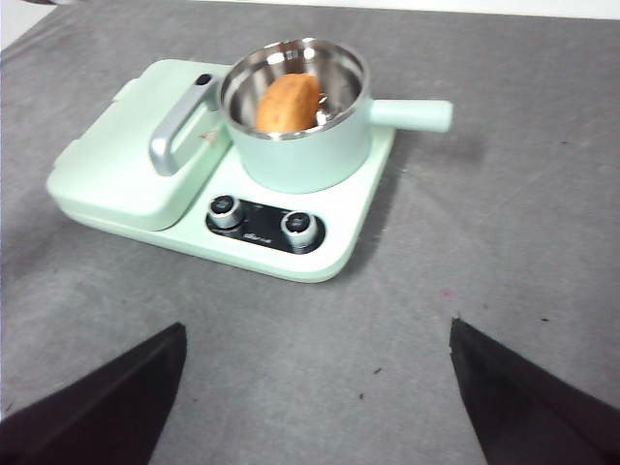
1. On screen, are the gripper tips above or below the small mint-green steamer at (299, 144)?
below
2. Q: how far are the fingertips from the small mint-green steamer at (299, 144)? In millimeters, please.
about 310 mm
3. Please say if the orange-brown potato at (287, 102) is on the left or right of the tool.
left
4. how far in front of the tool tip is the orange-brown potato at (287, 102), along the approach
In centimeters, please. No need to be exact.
about 35 cm
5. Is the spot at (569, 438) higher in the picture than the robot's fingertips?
no
